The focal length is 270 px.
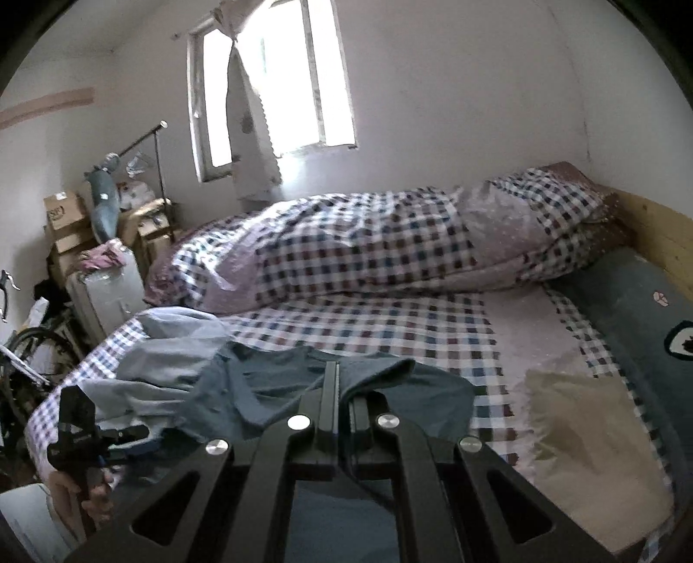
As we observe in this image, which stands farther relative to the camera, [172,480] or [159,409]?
[159,409]

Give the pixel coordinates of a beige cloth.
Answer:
[594,442]

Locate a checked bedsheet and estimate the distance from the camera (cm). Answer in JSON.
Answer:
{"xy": [390, 329], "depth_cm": 61.0}

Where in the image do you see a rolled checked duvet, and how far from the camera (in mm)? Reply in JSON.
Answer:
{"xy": [355, 243], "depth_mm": 731}

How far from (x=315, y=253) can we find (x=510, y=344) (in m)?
0.568

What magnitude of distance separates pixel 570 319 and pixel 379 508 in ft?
2.258

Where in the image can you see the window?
(277, 87)

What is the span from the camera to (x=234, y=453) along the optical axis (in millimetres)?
67

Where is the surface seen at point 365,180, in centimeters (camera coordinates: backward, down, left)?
(-110.3, -53.5, -10.5)

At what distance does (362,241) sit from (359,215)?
0.132 m

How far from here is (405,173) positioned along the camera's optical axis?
1.039 meters

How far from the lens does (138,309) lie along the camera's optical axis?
1.171 metres

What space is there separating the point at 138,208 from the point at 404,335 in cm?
163.4

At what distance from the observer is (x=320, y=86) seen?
3.329ft

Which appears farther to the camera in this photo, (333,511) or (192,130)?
(192,130)

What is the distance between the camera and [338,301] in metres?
0.760

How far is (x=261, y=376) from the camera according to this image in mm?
509

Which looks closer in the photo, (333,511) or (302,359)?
(333,511)

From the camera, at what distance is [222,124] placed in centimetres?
118.4

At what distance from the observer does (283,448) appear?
66 millimetres

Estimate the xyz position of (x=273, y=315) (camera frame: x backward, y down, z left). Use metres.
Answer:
(-0.747, 0.040, 0.197)
